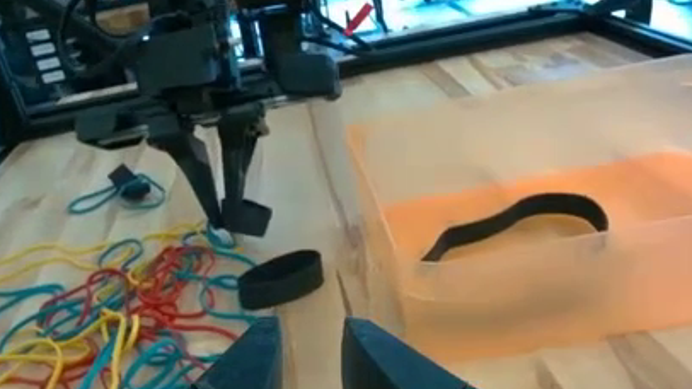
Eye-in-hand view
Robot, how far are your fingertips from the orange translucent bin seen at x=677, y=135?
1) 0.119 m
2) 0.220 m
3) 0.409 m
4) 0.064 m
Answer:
3)
